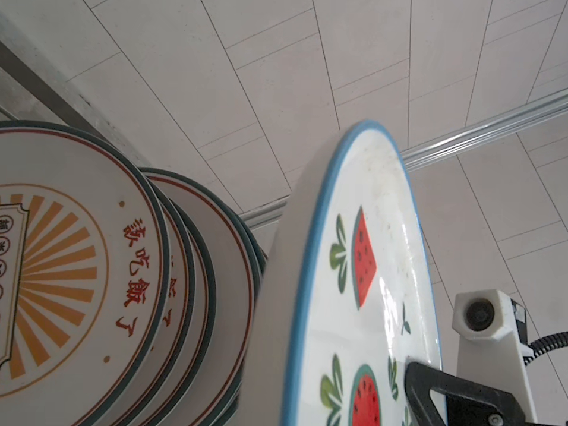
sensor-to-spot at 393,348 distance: 187 millimeters.
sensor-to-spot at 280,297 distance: 78 millimeters.
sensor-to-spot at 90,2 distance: 480 millimeters.
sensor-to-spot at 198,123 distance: 665 millimeters.
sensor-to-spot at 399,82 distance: 706 millimeters.
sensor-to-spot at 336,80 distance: 664 millimeters.
